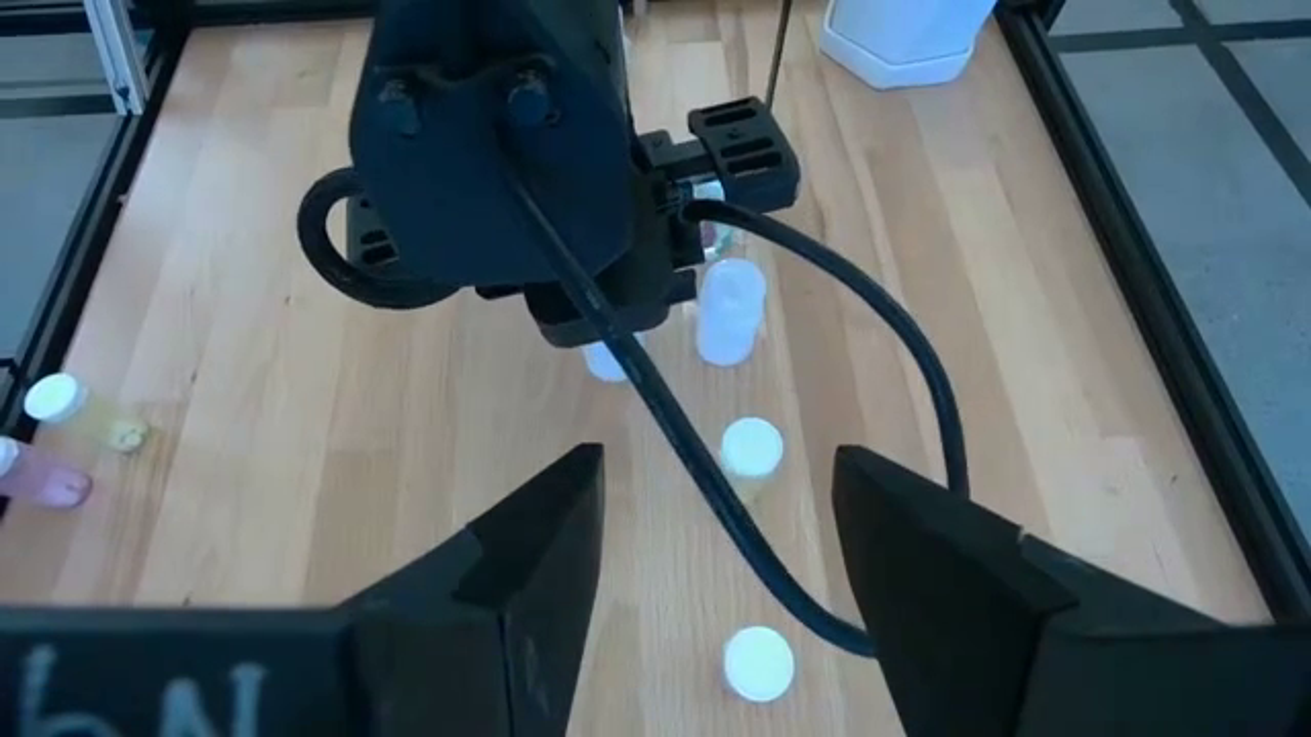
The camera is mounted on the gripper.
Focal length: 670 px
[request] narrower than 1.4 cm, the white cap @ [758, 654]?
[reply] no
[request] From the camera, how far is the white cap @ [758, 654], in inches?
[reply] 9.8 in
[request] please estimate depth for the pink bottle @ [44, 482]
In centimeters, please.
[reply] 36.9 cm
